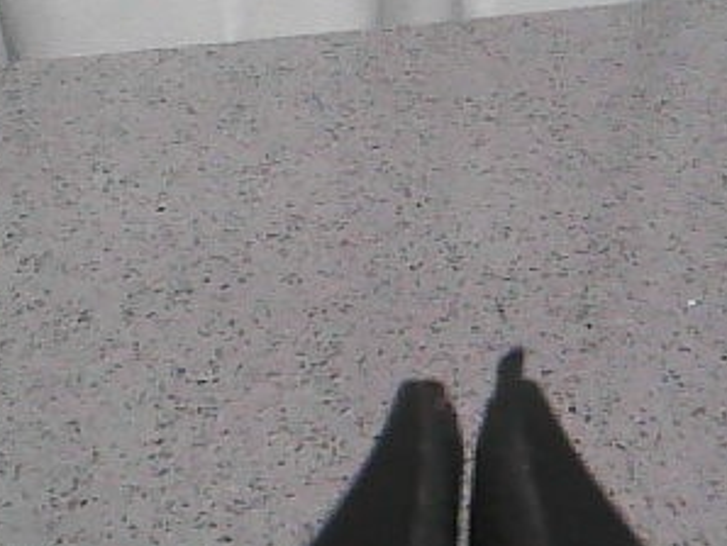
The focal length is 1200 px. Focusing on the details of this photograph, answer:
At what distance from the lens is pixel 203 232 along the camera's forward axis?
0.43 meters

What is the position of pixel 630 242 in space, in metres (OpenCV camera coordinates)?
(0.095, -0.010, 0.422)

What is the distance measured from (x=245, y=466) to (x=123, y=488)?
33mm

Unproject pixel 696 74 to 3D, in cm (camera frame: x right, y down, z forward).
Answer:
(14.3, -8.5, 50.3)

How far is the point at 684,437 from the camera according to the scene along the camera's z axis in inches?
14.03

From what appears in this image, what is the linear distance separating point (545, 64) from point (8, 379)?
10.00 inches

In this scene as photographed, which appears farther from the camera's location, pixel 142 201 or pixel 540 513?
pixel 142 201

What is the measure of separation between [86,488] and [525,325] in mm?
141

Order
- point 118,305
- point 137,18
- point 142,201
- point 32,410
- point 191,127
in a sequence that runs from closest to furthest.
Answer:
point 32,410
point 118,305
point 142,201
point 191,127
point 137,18

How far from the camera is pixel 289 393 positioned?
14.73 inches

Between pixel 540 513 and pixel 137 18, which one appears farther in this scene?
pixel 137 18

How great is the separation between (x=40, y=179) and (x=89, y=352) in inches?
3.74

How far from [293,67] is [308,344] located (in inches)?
6.42

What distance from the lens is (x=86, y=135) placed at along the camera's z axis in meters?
0.48

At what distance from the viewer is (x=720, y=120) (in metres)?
0.48

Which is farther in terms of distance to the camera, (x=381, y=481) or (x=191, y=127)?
(x=191, y=127)

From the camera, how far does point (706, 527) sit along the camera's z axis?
13.13 inches

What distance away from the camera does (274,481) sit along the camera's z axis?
0.35 metres

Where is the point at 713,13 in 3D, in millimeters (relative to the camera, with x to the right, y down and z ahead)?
(163, -120, 541)

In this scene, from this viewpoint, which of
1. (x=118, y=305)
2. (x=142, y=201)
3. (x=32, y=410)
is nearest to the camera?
(x=32, y=410)

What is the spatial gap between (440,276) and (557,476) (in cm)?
31.9

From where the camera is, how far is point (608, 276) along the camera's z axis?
0.41 m

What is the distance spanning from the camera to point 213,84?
50.0cm
